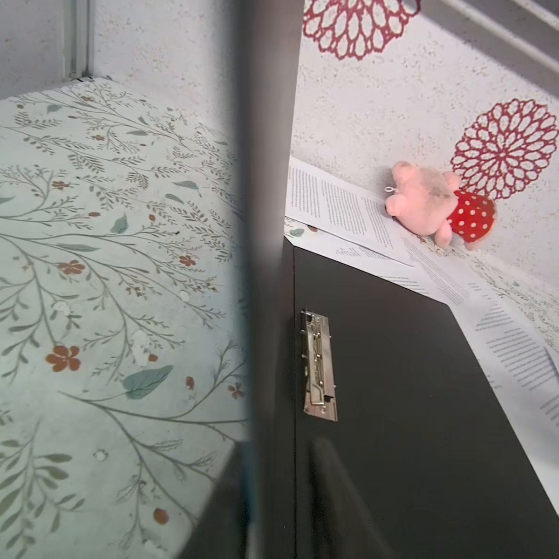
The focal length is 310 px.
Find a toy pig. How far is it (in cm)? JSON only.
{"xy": [438, 207], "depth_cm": 53.4}
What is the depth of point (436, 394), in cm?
29.6
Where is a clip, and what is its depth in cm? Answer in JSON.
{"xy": [317, 368], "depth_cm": 25.8}
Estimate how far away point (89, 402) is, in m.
0.18
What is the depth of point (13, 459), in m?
0.15
